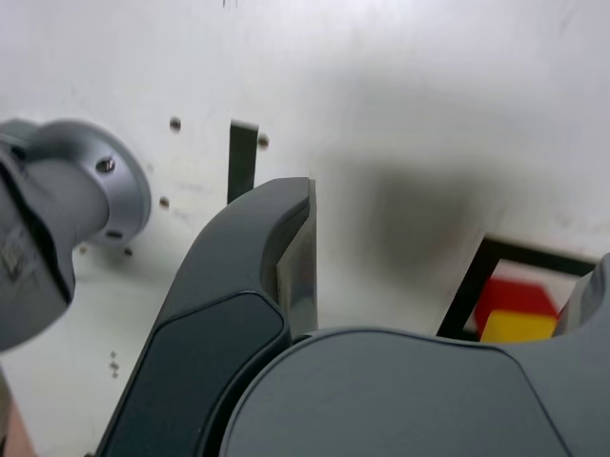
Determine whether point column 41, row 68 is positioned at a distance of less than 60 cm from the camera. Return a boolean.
True

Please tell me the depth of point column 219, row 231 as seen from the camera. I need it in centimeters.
Close to 9.2 cm.

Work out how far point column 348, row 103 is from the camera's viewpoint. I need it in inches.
The camera is 9.1 in from point column 348, row 103.

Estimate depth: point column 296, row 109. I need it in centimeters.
Roughly 23.9 cm.

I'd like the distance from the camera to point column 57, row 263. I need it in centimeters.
Roughly 23.6 cm from the viewpoint.

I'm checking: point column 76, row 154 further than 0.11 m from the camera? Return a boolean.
True

